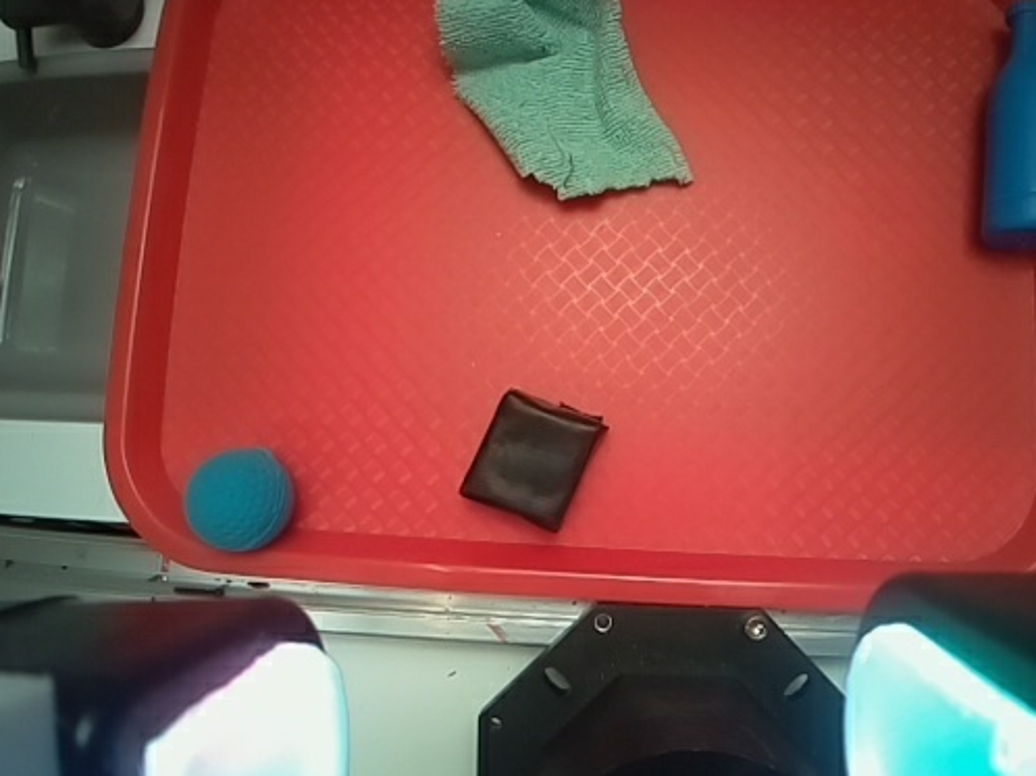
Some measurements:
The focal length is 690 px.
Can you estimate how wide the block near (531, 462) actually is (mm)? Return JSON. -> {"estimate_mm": 42}
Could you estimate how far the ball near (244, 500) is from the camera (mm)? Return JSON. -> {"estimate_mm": 268}
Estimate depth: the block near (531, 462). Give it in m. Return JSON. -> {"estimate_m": 0.279}
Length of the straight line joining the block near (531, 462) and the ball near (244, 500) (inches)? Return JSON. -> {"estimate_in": 4.5}
